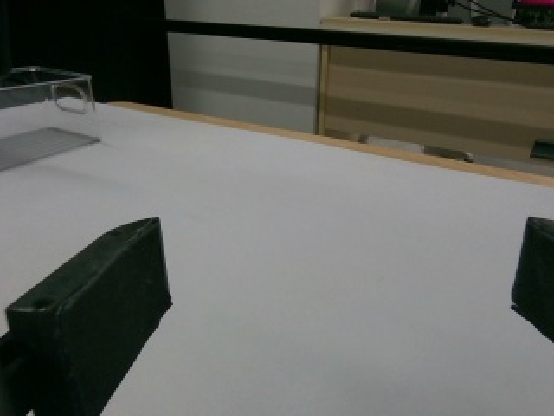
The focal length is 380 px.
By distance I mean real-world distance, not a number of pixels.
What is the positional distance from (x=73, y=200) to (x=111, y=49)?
4.229 ft

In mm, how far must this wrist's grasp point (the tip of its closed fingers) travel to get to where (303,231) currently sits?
172

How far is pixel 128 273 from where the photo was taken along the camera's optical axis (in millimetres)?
76

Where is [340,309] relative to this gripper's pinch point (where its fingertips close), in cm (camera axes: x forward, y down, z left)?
(9.7, 5.0, -1.8)

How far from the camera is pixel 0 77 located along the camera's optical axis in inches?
14.21

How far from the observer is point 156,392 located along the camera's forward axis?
0.545ft

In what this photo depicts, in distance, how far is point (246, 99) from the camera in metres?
1.67

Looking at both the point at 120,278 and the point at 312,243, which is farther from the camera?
the point at 312,243

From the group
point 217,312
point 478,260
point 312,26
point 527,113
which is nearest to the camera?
point 217,312

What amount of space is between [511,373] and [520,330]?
3.3 cm

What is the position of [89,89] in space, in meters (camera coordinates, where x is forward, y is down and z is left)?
(0.426, -0.130, 0.204)

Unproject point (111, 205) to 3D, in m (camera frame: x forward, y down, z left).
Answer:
(0.318, -0.002, 0.134)

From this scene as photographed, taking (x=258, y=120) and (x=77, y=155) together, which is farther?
(x=258, y=120)

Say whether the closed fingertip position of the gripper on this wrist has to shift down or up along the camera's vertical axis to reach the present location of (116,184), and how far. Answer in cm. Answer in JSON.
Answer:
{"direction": "up", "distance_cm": 2.8}

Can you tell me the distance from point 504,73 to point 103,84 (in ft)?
4.63

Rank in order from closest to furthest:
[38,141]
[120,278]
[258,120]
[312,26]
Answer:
1. [120,278]
2. [38,141]
3. [312,26]
4. [258,120]

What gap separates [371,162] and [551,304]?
336mm

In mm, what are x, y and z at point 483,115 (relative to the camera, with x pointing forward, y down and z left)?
(1267, -327, -730)

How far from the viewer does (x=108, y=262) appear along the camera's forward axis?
0.07 meters

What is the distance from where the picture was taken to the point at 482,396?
159 millimetres

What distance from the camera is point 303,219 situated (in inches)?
11.75

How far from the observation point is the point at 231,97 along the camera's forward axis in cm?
171.1

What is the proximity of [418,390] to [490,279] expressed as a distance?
0.11m

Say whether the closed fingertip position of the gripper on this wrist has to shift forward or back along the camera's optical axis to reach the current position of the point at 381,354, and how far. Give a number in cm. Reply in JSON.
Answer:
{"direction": "forward", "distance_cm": 6.9}

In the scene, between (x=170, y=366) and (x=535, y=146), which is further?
(x=535, y=146)

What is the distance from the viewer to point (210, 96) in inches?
69.33

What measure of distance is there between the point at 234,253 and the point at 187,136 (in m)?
0.27
